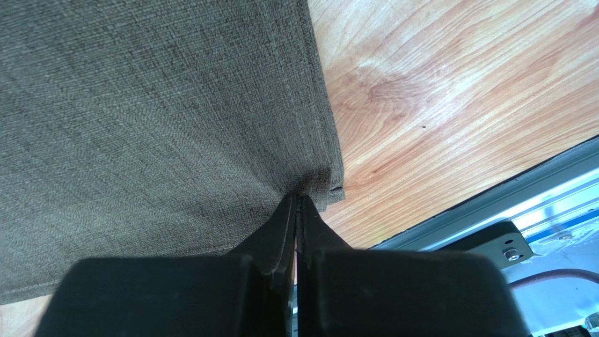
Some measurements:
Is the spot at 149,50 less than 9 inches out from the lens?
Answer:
yes
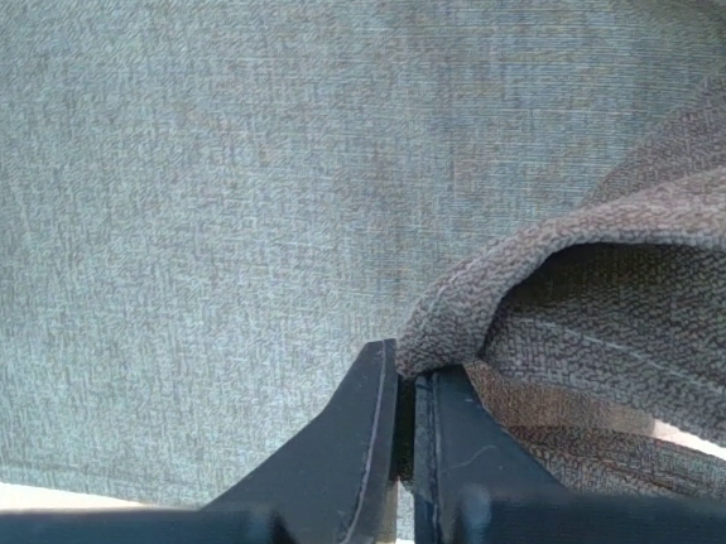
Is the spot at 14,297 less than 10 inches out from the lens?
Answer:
no
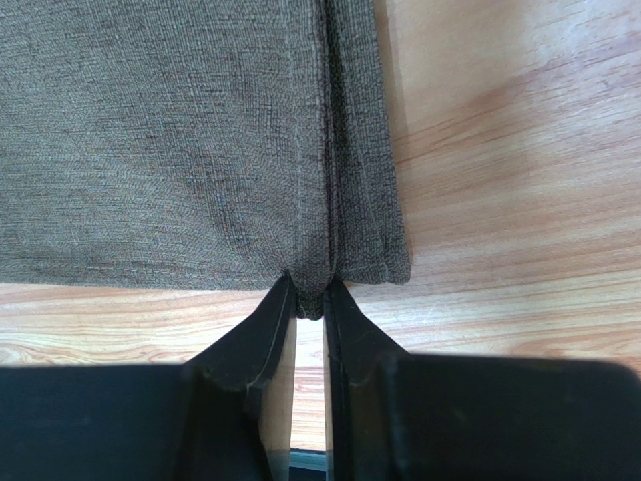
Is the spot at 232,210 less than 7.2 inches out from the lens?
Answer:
yes
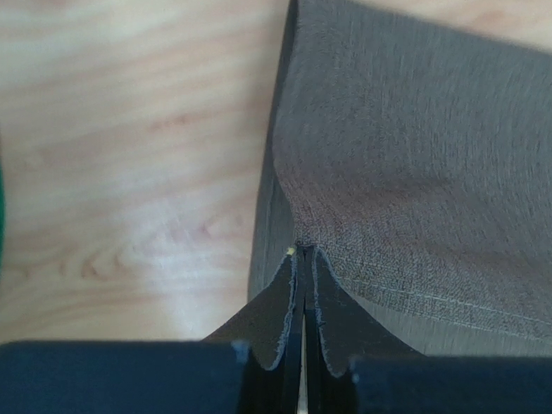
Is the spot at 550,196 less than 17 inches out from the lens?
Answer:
yes
